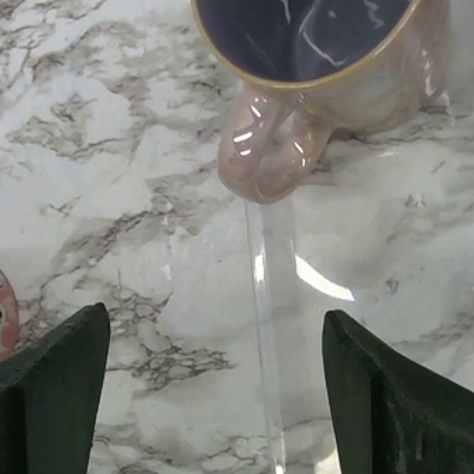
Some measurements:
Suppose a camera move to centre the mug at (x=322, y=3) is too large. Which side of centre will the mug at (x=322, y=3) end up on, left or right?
Left.
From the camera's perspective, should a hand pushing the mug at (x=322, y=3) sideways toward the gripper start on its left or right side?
Right.
